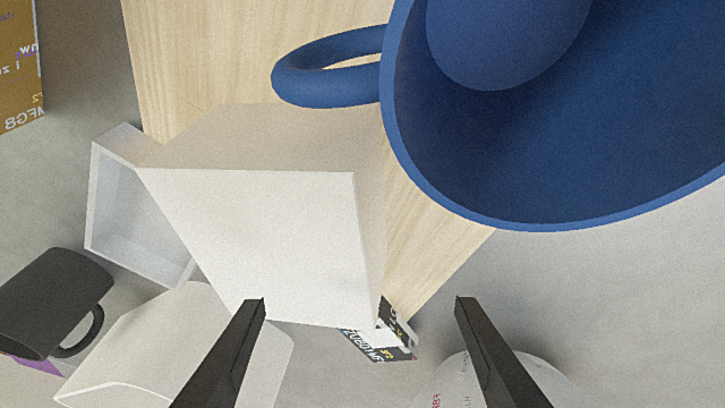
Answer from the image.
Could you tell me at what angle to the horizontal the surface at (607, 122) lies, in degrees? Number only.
88
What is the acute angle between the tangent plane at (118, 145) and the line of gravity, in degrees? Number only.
0
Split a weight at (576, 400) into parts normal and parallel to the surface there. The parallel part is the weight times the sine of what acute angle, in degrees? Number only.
65
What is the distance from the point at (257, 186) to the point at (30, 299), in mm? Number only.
318
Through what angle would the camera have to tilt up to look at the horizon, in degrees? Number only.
49
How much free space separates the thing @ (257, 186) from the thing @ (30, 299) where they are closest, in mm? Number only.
225
